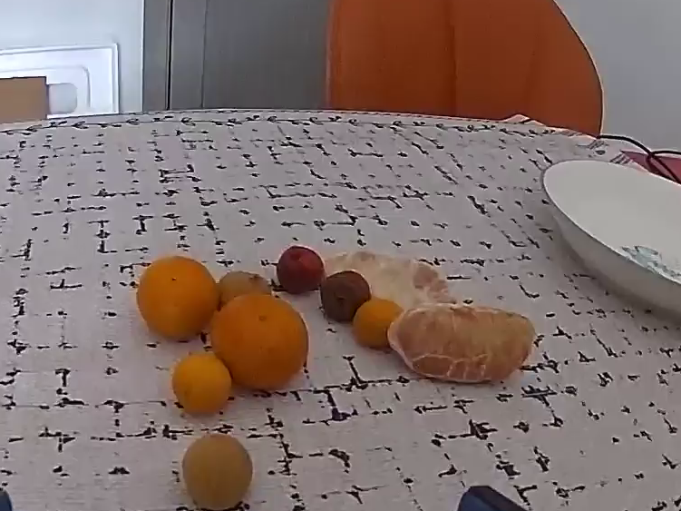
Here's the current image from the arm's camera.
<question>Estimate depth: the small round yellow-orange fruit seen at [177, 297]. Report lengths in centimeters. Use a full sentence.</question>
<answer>The distance from the camera to the small round yellow-orange fruit seen at [177, 297] is 31.1 centimeters.</answer>
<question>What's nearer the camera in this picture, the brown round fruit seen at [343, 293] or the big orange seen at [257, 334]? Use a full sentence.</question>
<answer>Between the brown round fruit seen at [343, 293] and the big orange seen at [257, 334], the lens is nearest to the big orange.</answer>
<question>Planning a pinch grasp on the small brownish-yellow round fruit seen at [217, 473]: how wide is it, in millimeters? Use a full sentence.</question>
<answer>To grasp the small brownish-yellow round fruit seen at [217, 473], the gripper must open about 26 millimeters.</answer>
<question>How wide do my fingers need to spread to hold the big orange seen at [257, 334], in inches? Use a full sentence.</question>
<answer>Side to side, the width of the big orange seen at [257, 334] is about 1.5 inches.</answer>
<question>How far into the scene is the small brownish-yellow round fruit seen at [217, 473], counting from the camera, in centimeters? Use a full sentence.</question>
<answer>The estimated depth of the small brownish-yellow round fruit seen at [217, 473] from the camera is 23.9 centimeters.</answer>
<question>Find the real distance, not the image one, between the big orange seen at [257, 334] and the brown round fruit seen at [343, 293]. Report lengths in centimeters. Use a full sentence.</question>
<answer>The distance of the big orange seen at [257, 334] from the brown round fruit seen at [343, 293] is about 7.3 centimeters.</answer>
